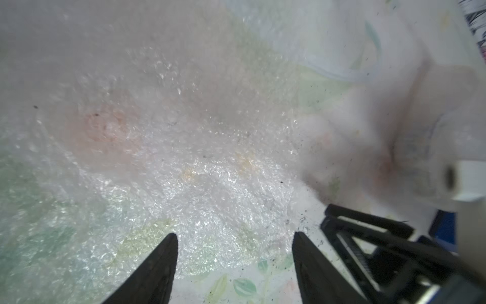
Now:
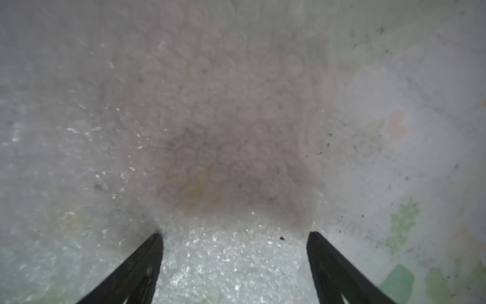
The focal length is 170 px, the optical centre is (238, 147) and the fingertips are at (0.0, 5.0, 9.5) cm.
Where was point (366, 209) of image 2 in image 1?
[318, 178]
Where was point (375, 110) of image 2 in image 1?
[318, 131]
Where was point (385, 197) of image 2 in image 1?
[325, 172]
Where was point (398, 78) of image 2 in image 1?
[324, 119]
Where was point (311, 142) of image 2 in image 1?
[294, 143]
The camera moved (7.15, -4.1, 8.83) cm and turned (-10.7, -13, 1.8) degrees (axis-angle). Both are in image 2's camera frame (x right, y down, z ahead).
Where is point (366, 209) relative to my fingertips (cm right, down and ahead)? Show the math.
In image 1: (318, 178)
Lens distortion: small
With the camera's turn undone = (318, 178) rotated by (10.7, 13, -1.8) degrees = (370, 144)
Parallax in y = 144 − 209 = -65 px
Pixels from centre = 144 − 147 = -3 px
Depth = (focal length × move down − pixels from centre × move ahead) / parallax = (170 × (-4.1) − (-3) × 8.83) / (-65) = (-697 − (-26.49)) / (-65) = -670.51 / (-65) = 10.3 cm
Right of the camera ≈ 7.8 cm
Down from the camera ≈ 3.5 cm
From the fingertips = (right, down, depth) − fingertips = (7.8, 3.5, 10.3) − (0.0, 5.0, 9.5) = (7.8, -1.5, 0.8) cm
Would closing now pinch that exact spot? no
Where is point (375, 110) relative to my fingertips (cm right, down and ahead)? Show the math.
In image 1: (318, 131)
Lens distortion: small
With the camera's turn undone = (318, 131) rotated by (10.7, 13, -1.8) degrees = (375, 89)
Parallax in y = 89 − 110 = -21 px
Pixels from centre = 89 − 147 = -58 px
Depth = (focal length × move down − pixels from centre × move ahead) / parallax = (170 × (-4.1) − (-58) × 8.83) / (-21) = (-697 − (-512.14)) / (-21) = -184.86 / (-21) = 8.8 cm
Right of the camera = (x − centre x) × depth / focal length = (375 − 238) × 8.8 / 170 = 7.1 cm
Down from the camera = (y − centre y) × depth / focal length = (110 − 147) × 8.8 / 170 = -1.9 cm
From the fingertips = (right, down, depth) − fingertips = (7.1, -1.9, 8.8) − (0.0, 5.0, 9.5) = (7.1, -6.9, -0.7) cm
Would closing now pinch that exact spot? no
